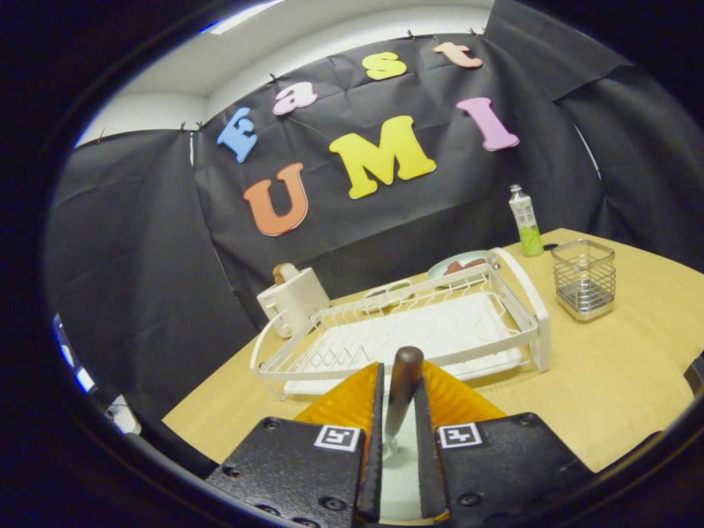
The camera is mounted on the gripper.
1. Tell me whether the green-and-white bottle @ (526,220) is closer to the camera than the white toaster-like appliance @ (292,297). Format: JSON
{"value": true}
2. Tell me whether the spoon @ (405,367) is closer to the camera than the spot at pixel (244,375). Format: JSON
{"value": true}
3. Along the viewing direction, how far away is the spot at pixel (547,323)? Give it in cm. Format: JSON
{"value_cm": 15.3}
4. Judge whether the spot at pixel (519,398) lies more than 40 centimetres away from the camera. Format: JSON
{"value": false}
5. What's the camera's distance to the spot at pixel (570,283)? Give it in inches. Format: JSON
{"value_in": 9.1}
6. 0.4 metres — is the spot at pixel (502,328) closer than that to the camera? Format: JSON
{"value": true}
